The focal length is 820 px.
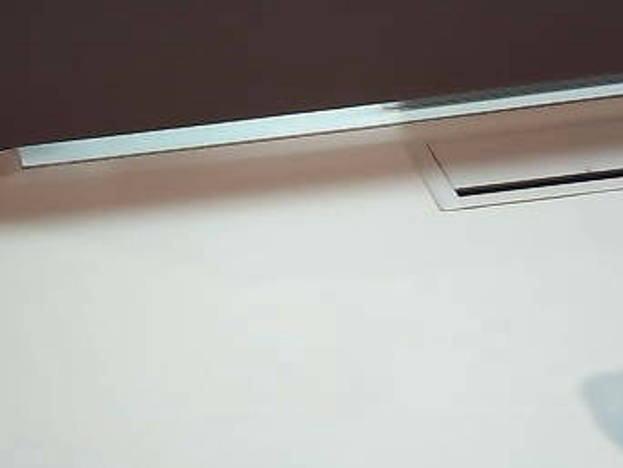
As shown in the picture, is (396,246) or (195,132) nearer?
(396,246)

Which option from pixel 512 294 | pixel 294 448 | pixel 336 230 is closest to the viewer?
pixel 294 448

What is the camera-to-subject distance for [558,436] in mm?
331

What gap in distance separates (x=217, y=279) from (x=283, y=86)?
21.2 cm

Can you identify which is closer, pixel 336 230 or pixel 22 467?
pixel 22 467

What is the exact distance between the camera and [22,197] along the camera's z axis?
23.24 inches

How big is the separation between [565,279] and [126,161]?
348mm

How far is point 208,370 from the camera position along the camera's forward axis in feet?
1.27

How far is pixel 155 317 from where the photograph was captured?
0.43 metres

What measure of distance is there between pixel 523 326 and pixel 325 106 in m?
0.29

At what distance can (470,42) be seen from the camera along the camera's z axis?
24.47 inches

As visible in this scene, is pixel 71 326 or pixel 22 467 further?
pixel 71 326

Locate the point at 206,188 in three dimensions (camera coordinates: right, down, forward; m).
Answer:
(-0.074, -0.032, 0.578)

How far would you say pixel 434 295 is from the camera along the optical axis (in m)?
0.43

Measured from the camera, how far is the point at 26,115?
61.5 cm

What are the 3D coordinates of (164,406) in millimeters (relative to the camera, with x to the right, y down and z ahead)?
(-66, 78, 366)

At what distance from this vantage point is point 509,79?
640 mm

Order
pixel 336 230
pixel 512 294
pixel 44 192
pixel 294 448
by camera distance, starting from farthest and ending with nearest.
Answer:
pixel 44 192
pixel 336 230
pixel 512 294
pixel 294 448

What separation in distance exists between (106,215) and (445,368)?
276mm

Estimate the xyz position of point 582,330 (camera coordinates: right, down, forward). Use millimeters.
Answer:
(126, 45, 393)

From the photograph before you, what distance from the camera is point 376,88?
2.075ft

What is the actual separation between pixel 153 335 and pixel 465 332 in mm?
155

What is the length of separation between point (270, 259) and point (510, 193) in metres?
0.16
